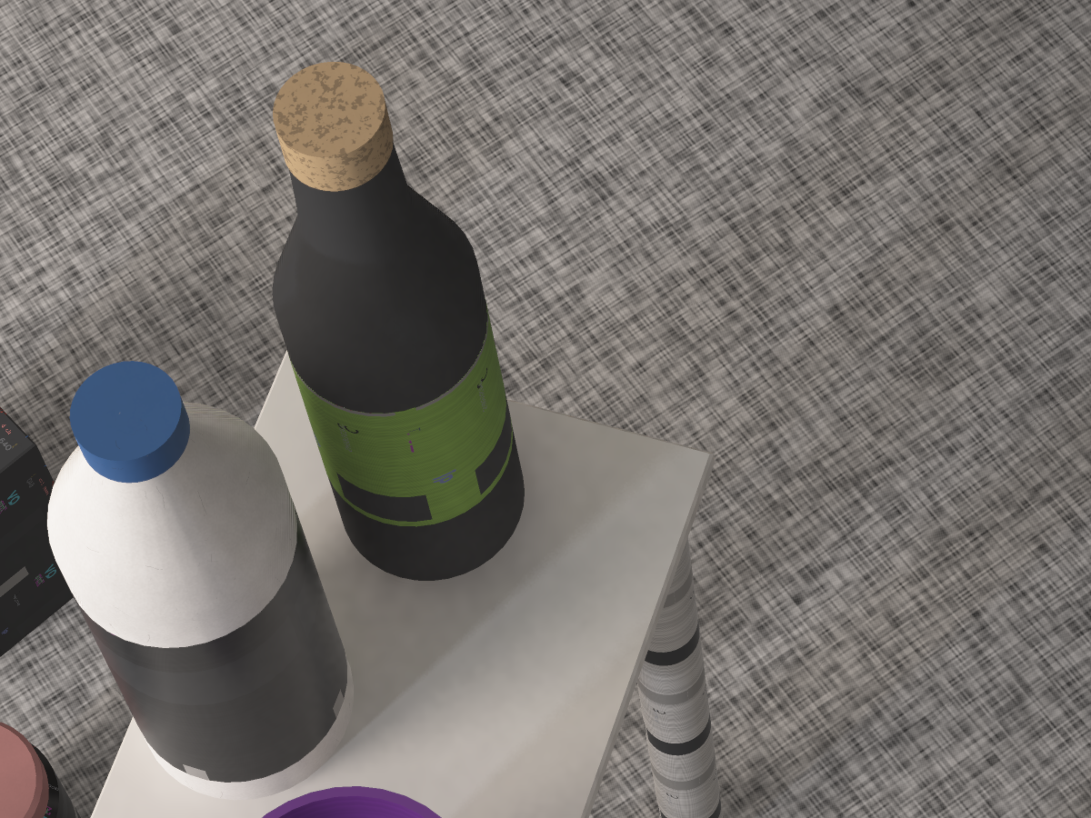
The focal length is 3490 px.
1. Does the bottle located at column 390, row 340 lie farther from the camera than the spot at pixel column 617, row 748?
no
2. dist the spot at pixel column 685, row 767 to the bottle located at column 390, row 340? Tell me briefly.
Roughly 0.35 m.
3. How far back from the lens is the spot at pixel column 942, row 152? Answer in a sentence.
I'd say 1.51 m.
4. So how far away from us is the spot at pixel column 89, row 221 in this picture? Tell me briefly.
Roughly 1.53 m from the viewpoint.
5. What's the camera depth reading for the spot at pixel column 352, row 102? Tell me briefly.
Somewhere near 0.92 m.
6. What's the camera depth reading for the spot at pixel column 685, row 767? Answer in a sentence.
The spot at pixel column 685, row 767 sits about 1.28 m away.
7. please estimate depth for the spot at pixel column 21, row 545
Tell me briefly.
Looks like 1.39 m.
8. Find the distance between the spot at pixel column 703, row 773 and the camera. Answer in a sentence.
The depth is 1.29 m.
